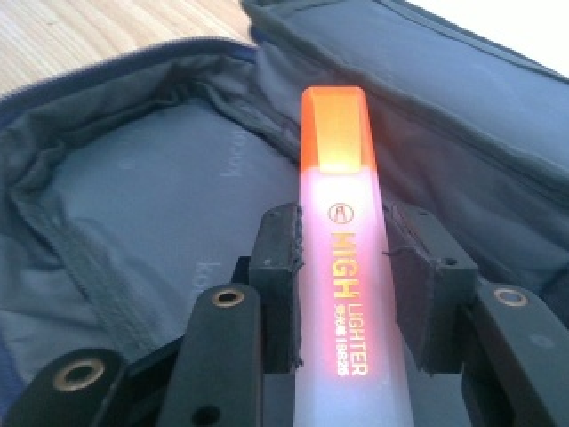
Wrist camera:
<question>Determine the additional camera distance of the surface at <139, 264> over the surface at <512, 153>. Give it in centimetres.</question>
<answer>3cm</answer>
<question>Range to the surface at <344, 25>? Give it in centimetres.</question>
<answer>18cm</answer>
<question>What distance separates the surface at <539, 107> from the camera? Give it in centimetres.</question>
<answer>14cm</answer>
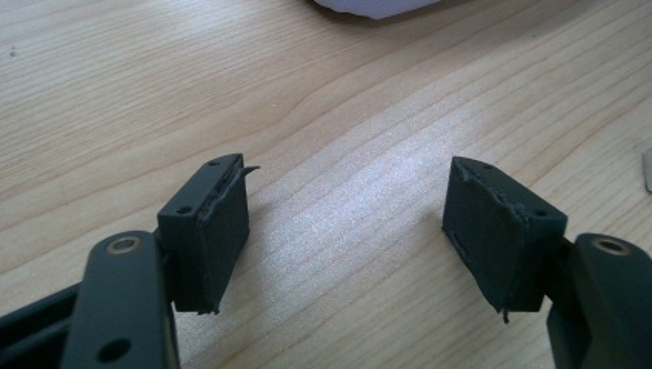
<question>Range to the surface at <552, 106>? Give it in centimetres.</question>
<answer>13cm</answer>
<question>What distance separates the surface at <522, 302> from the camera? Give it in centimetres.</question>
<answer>7cm</answer>
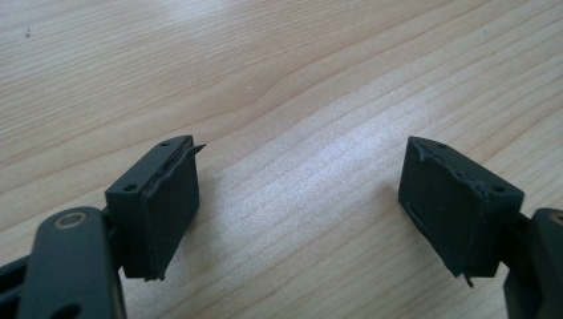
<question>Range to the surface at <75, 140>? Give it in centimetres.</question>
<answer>11cm</answer>
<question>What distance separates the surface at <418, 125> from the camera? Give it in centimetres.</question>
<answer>12cm</answer>
